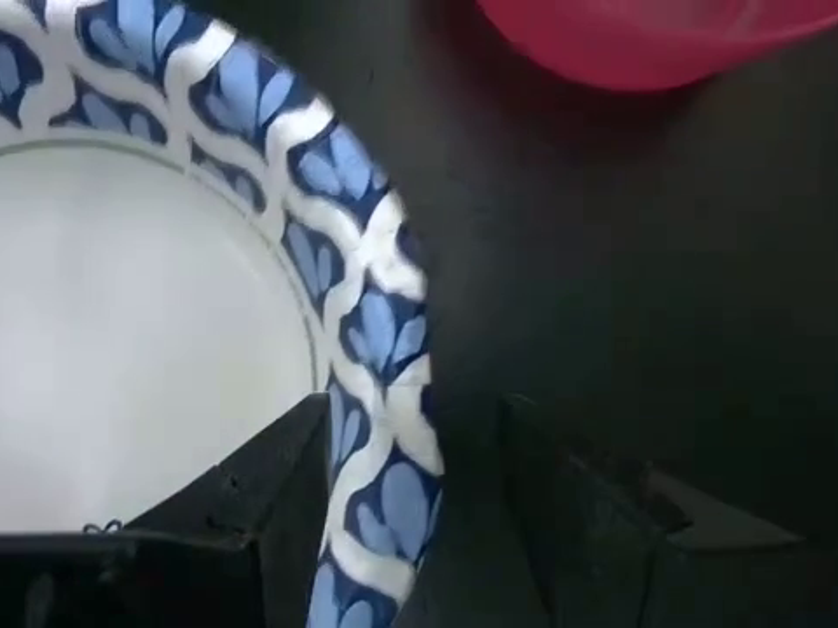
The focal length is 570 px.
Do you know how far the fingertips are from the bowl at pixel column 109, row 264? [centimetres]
9.3 cm

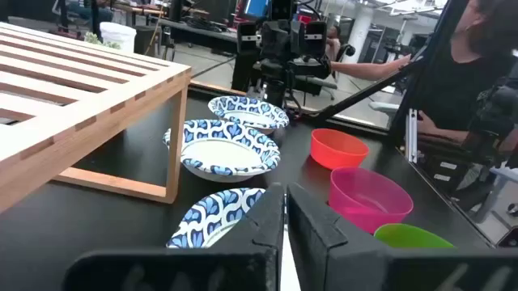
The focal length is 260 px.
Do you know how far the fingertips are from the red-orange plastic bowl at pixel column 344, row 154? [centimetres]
41.0 cm

